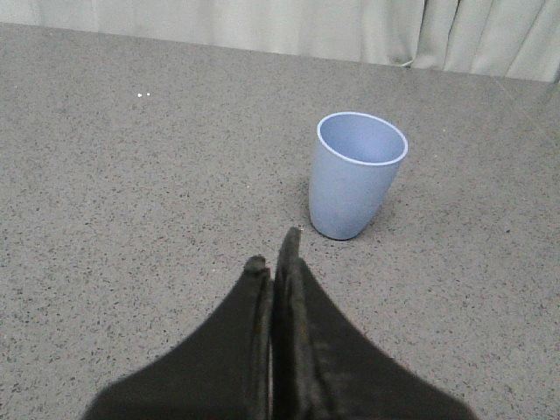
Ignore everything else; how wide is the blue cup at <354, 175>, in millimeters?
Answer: 68 millimeters
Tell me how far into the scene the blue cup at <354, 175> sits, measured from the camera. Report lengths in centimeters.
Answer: 34.6 centimeters
